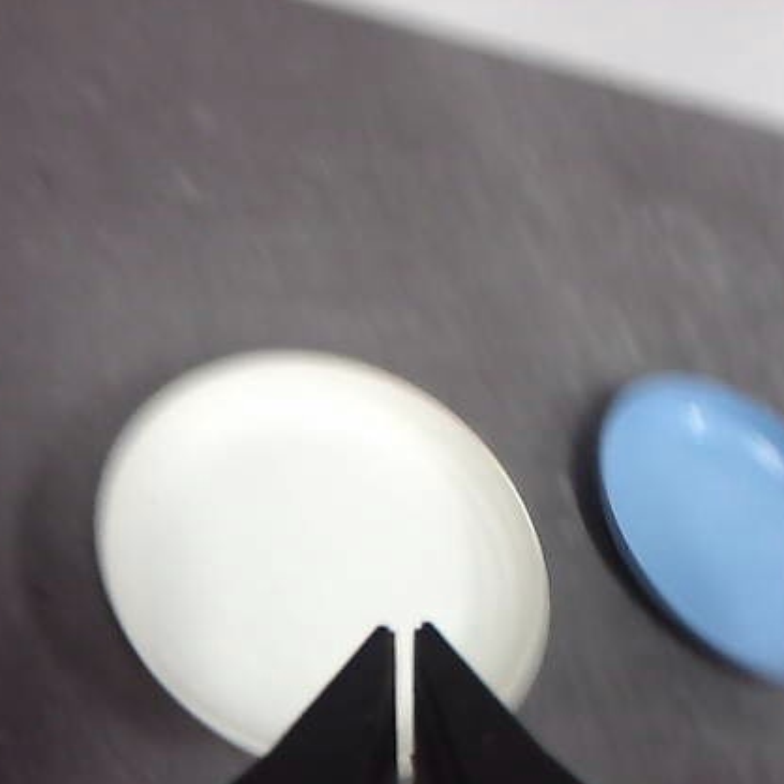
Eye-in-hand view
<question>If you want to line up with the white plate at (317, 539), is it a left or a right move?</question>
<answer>left</answer>
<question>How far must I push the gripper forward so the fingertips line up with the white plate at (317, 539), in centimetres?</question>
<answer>24.7 cm</answer>
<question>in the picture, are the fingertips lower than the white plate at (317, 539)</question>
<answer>yes</answer>
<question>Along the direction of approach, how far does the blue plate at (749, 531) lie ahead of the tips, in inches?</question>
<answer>14.1 in</answer>
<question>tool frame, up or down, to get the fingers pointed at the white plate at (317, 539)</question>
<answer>down</answer>
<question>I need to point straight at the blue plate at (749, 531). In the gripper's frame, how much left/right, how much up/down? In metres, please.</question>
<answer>right 0.205 m; down 0.157 m</answer>
